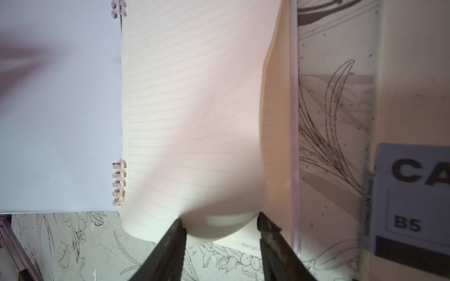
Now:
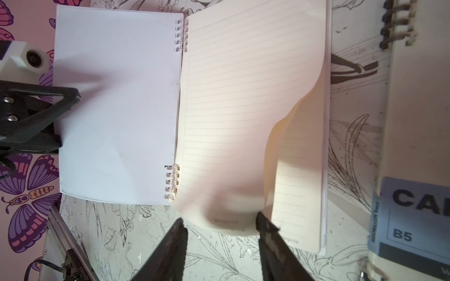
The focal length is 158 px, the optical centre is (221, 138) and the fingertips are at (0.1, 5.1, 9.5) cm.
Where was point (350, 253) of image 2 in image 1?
[338, 253]
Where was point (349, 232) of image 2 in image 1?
[335, 224]
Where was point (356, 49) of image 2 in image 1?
out of view
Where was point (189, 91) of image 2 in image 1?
[132, 66]
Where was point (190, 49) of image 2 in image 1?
[129, 11]
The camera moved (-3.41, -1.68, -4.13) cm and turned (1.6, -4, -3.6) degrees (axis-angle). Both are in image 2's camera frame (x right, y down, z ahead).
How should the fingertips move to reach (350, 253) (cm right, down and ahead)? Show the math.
In image 1: (338, 253)
Lens distortion: small
Corrected for the turn = (338, 253) rotated by (-1.6, 4, 3.6) degrees = (351, 275)
Parallax in y = 275 - 253 = 22 px
Pixels from centre = 275 - 138 = 137 px
Depth = (focal length * move down - pixels from centre * move ahead) / parallax = (158 * (-1.68) - 137 * (-4.13)) / 22 = (-265.44 - (-565.81)) / 22 = 300.37 / 22 = 13.7 cm
Right of the camera ≈ 11.3 cm
Down from the camera ≈ 9.4 cm
From the fingertips = (right, down, depth) - fingertips = (11.3, 9.4, 13.7) - (0.1, 5.1, 9.5) = (11.2, 4.3, 4.2) cm
Between the fingers? no
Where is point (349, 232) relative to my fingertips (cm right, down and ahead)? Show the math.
In image 1: (335, 224)
Lens distortion: small, but non-square pixels can throw off triangulation
Depth ≈ 13.0 cm
Right of the camera ≈ 10.6 cm
Down from the camera ≈ 7.3 cm
From the fingertips = (right, down, depth) - fingertips = (10.6, 7.3, 13.0) - (0.1, 5.1, 9.5) = (10.5, 2.2, 3.5) cm
Between the fingers? no
